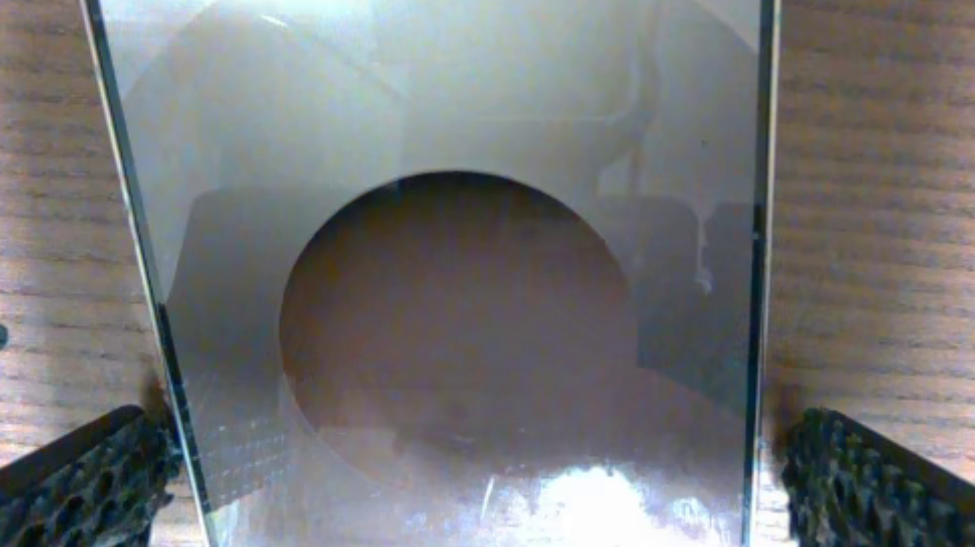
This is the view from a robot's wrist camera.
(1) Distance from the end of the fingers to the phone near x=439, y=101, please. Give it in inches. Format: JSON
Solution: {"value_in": 2.0}
